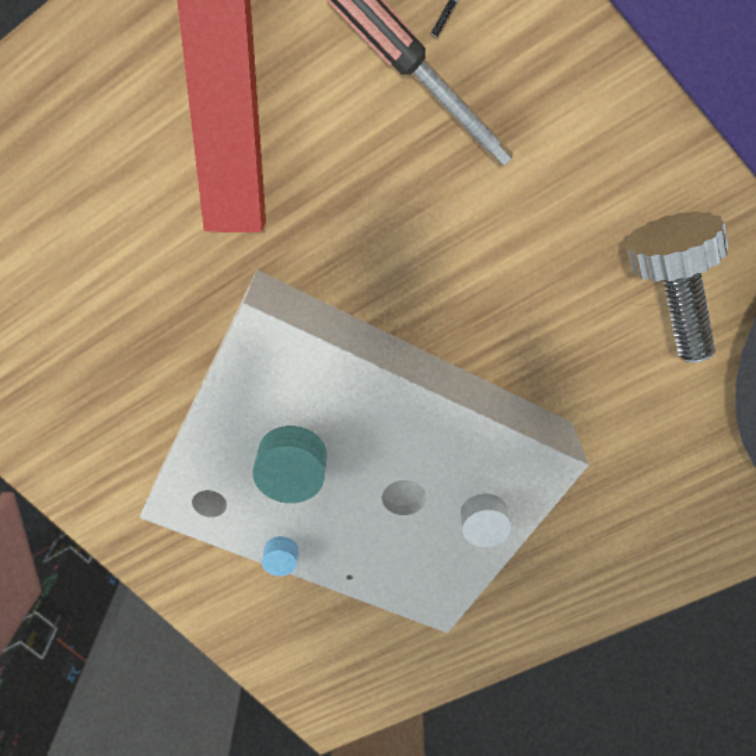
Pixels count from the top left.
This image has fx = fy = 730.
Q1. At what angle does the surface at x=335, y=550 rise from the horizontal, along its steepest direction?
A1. 0°

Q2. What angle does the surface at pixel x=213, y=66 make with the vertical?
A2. 90°

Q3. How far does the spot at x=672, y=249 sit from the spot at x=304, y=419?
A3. 20.9 cm

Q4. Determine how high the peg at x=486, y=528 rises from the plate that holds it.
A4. 1.5 cm

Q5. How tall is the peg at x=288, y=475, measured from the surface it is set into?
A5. 2.0 cm

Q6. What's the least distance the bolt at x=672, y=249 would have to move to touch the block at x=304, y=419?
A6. 7.5 cm

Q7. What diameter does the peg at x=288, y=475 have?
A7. 3.9 cm

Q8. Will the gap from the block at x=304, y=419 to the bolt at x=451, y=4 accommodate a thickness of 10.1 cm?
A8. Yes

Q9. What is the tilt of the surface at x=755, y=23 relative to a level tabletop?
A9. 0°

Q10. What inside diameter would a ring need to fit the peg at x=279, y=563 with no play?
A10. 2.1 cm

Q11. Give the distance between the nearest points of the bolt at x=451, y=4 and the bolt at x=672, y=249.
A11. 14.0 cm

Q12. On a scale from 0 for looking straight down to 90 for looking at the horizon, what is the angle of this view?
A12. 30°

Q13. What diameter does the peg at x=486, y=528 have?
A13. 2.8 cm

